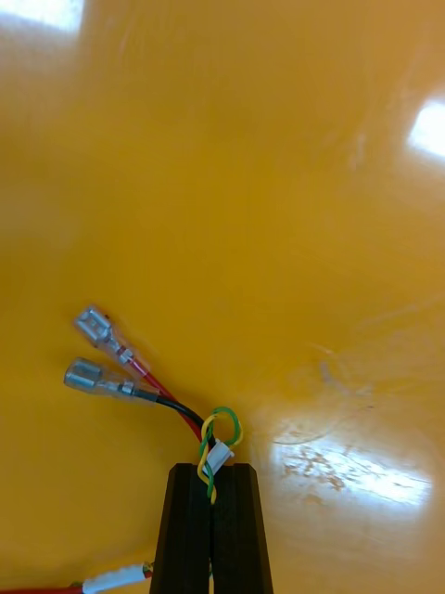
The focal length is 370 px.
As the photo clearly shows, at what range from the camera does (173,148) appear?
0.268ft

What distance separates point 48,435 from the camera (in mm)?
109

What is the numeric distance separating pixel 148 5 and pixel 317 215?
0.183ft

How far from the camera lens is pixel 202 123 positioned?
0.262 ft

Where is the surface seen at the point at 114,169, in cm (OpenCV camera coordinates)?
(-2.3, -2.9, 8.4)

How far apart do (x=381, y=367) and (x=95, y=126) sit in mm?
92

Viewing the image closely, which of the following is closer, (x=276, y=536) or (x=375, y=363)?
(x=375, y=363)

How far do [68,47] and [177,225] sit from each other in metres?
0.043

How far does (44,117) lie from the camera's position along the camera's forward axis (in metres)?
0.080

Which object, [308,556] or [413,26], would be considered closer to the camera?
[413,26]

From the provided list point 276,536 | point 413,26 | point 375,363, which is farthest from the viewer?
point 276,536

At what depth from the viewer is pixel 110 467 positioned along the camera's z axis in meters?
0.112

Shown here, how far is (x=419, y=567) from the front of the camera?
0.119m

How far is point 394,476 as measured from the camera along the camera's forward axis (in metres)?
0.109

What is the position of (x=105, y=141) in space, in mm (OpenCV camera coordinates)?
(-25, -35, 82)

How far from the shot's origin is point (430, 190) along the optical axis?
3.24 inches

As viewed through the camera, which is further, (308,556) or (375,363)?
(308,556)

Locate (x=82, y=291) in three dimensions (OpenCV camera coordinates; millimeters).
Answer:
(-34, -1, 93)

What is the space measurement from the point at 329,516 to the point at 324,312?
2.74 inches

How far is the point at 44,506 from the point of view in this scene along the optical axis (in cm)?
11.8

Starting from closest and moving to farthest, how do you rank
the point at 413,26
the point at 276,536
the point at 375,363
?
the point at 413,26, the point at 375,363, the point at 276,536

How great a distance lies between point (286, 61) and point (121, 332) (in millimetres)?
73

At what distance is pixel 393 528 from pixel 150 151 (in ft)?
0.433
